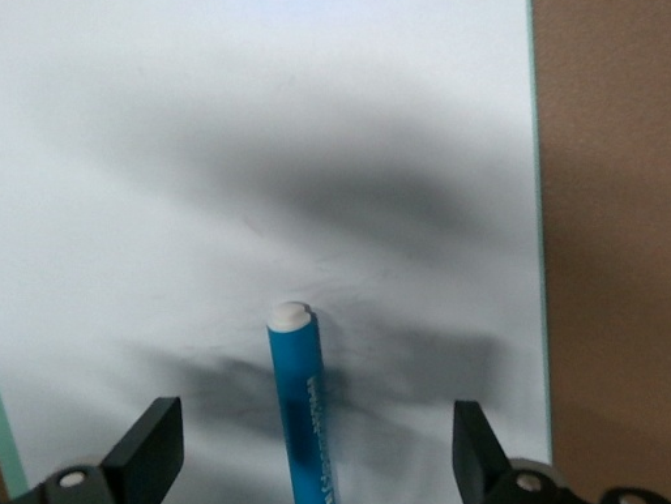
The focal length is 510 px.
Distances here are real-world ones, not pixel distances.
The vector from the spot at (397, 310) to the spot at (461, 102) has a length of 0.07 meters.
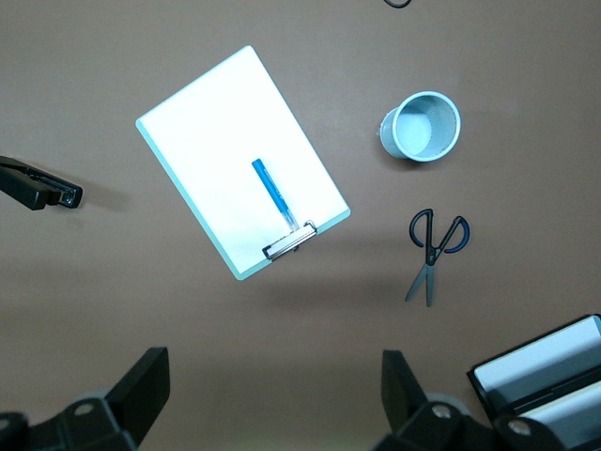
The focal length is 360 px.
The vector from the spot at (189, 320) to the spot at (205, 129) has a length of 0.33 meters.
